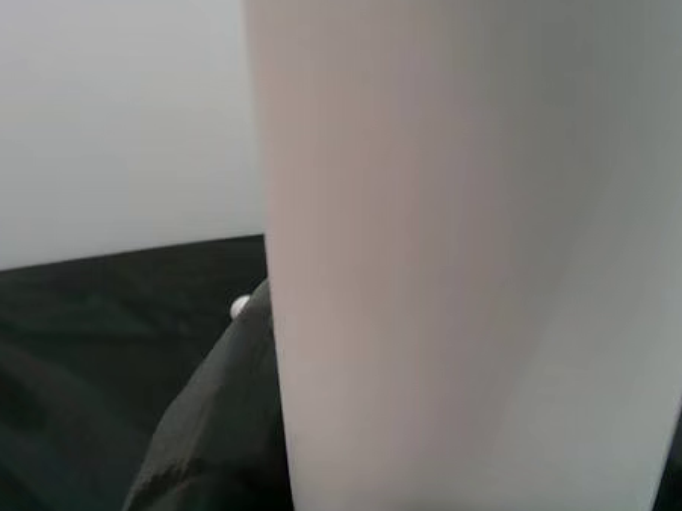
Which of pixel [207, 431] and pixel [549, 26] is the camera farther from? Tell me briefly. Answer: Comparing pixel [207, 431] with pixel [549, 26], the object at greater depth is pixel [207, 431].
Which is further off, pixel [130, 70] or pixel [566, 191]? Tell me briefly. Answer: Checking pixel [130, 70] against pixel [566, 191], the farther from the camera turns out to be pixel [130, 70].
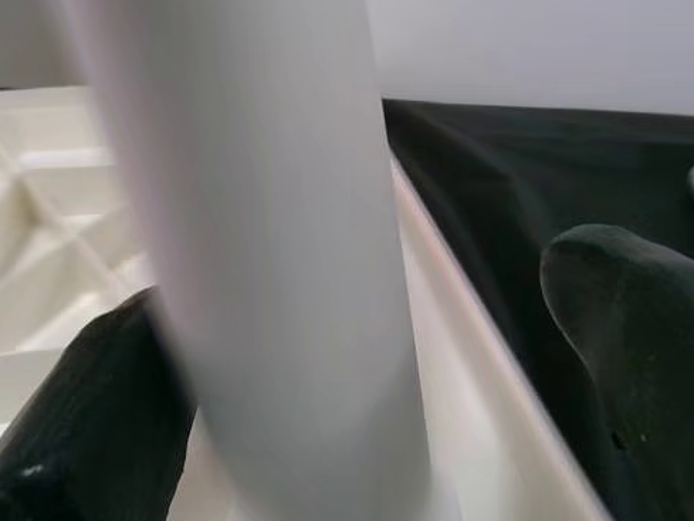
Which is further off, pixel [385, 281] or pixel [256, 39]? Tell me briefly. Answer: Checking pixel [385, 281] against pixel [256, 39], the farther from the camera turns out to be pixel [385, 281].
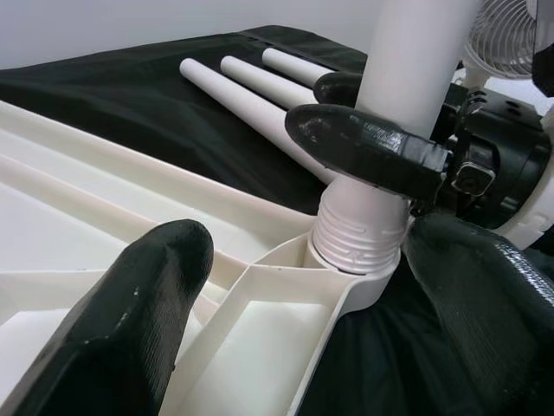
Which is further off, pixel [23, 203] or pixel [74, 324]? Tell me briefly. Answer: Checking pixel [23, 203] against pixel [74, 324], the farther from the camera turns out to be pixel [23, 203].
